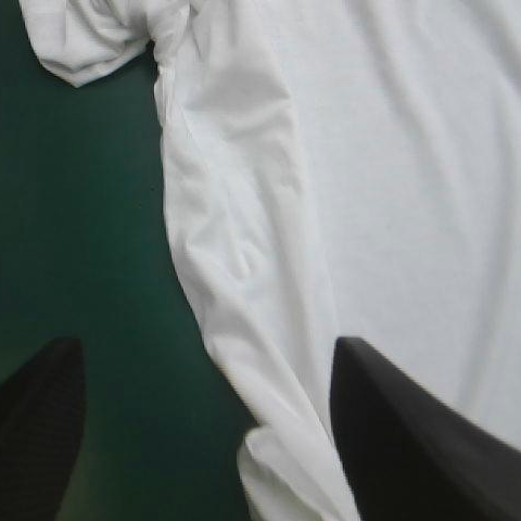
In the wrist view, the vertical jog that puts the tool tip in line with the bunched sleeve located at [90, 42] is 6.3 cm up.
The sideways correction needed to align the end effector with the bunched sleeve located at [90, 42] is 8.2 cm left.
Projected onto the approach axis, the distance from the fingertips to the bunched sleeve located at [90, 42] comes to 31.2 cm.
